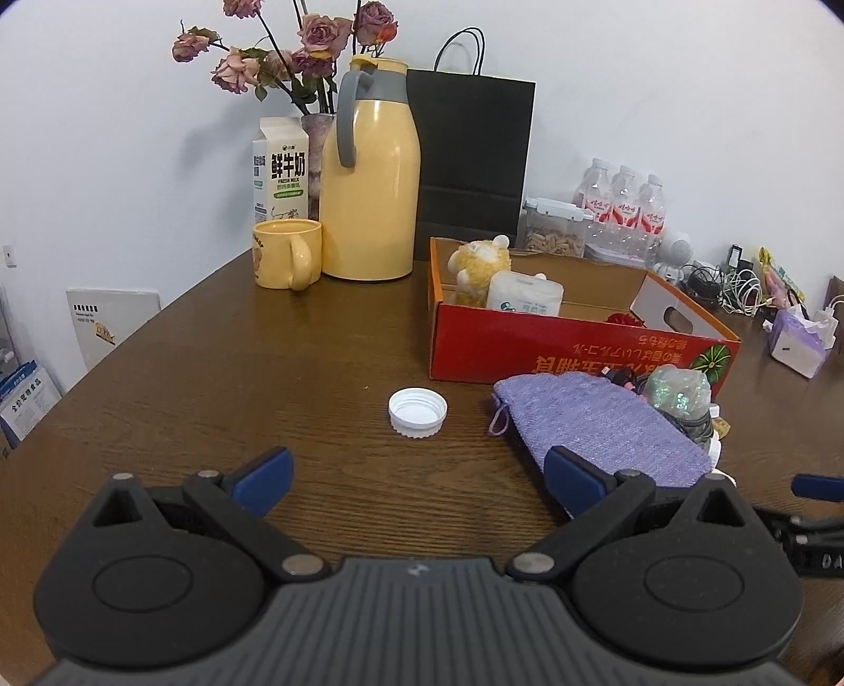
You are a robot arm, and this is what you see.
* **the wide white cap at column 417, row 410 real width (millimeters):** 40
* **nearest to cam (the box at column 481, row 346|the yellow jug at column 370, row 153):** box
* **nearest to cam (the wide white cap at column 417, row 410|the yellow plush toy at column 476, row 260):** wide white cap
